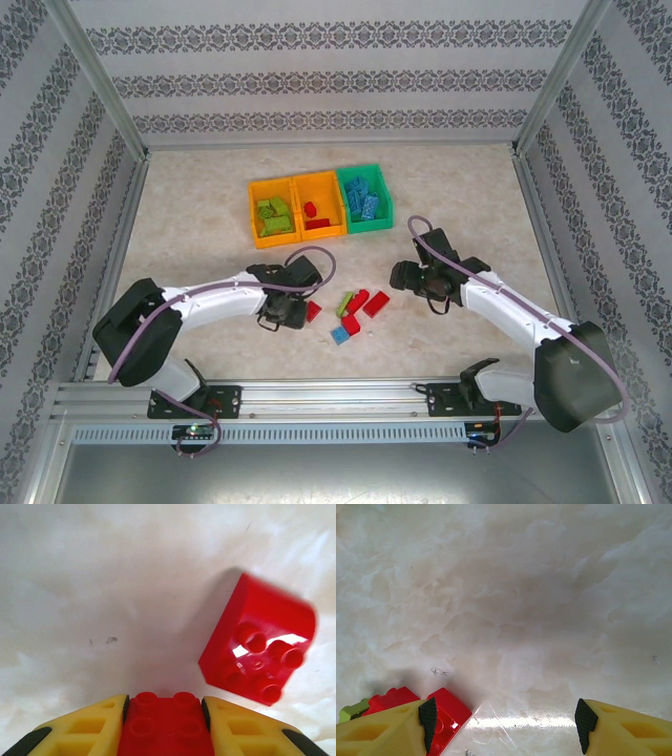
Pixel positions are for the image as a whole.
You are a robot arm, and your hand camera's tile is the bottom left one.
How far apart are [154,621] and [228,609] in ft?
0.110

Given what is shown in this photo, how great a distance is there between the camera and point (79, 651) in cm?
9.9

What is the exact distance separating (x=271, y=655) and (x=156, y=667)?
0.051m

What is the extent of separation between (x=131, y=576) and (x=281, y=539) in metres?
0.066

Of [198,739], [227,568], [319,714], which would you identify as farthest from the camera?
[319,714]

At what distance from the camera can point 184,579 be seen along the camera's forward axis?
0.298ft

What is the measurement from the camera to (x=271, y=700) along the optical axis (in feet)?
0.271

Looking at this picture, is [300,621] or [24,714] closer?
[300,621]

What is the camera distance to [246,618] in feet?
0.255

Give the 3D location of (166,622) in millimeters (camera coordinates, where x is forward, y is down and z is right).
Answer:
(96, -4, 1)

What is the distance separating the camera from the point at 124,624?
9.6 centimetres

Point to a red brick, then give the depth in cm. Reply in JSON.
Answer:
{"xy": [165, 727], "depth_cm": 7.5}

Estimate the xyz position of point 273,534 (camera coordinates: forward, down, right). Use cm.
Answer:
(8.6, -4.1, 4.6)

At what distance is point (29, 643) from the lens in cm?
9.7

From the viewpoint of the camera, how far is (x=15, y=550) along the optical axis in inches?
3.38

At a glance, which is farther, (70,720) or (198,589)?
(198,589)

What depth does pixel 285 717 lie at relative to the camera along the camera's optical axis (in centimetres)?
11.2

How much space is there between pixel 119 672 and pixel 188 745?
0.160 feet

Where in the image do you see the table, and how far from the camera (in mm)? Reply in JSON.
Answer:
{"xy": [105, 583], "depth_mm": 90}
